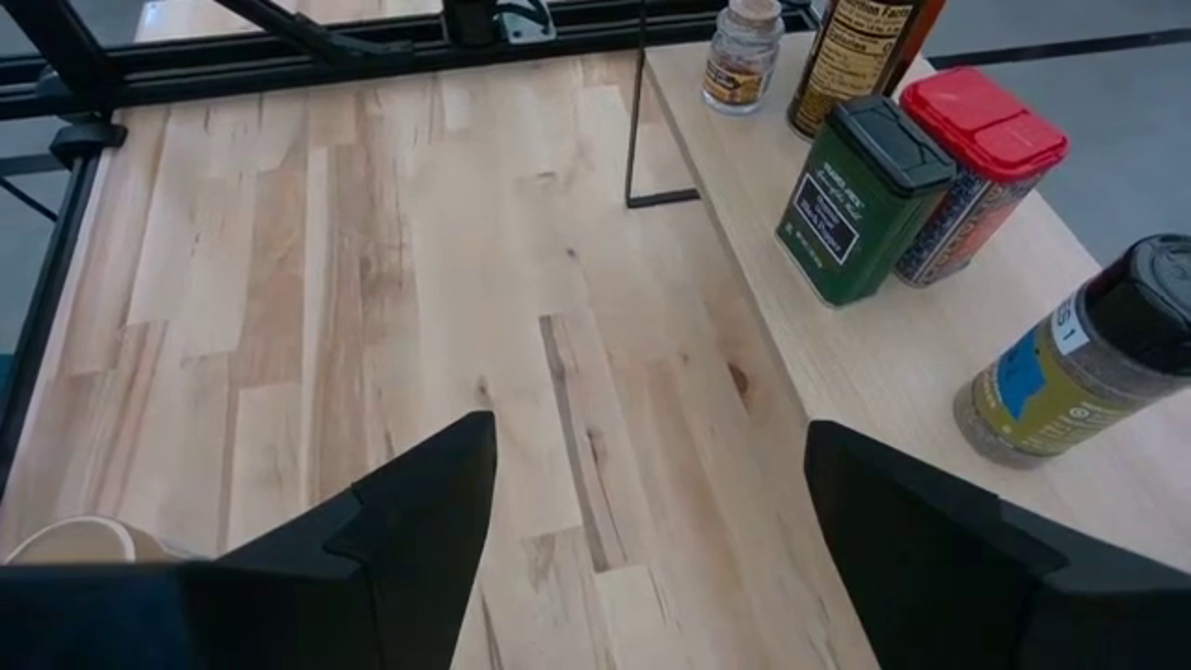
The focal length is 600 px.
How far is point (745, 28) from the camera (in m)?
0.344
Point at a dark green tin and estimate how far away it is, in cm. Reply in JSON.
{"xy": [879, 174], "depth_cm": 24.8}
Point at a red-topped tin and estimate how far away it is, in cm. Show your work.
Location: (998, 138)
Edge pixels: (922, 80), (1043, 171)
Size in the image = √((1043 − 922)² + (171 − 80)²) = 151 px
Real size ≈ 6.6 cm
Depth = focal length × real size / size in the image = 600 × 6.6 / 151 = 26.2 cm
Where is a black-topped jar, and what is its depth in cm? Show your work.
Location: (1098, 363)
Edge pixels: (1055, 309), (1136, 411)
Size in the image = √((1136 − 1055)² + (411 − 309)²) = 130 px
Real size ≈ 4.4 cm
Depth = focal length × real size / size in the image = 600 × 4.4 / 130 = 20.3 cm
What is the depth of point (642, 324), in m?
0.476
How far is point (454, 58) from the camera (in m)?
0.631
